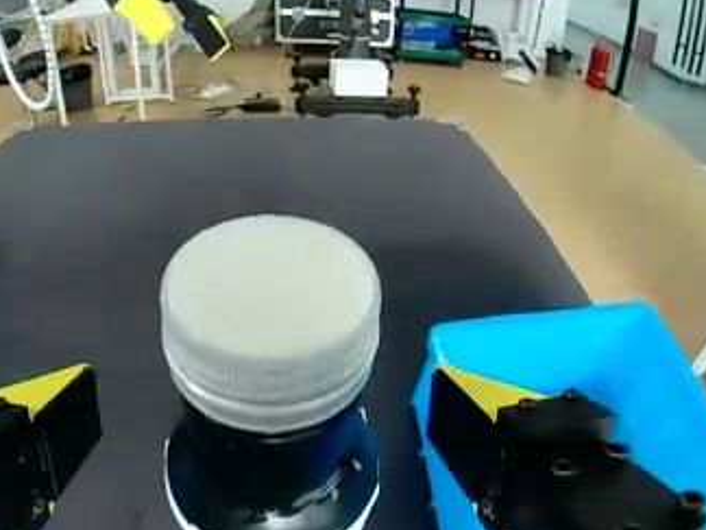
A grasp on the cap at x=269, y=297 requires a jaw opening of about 3.7 centimeters.
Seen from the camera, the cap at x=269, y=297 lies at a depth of 7.9 centimeters.
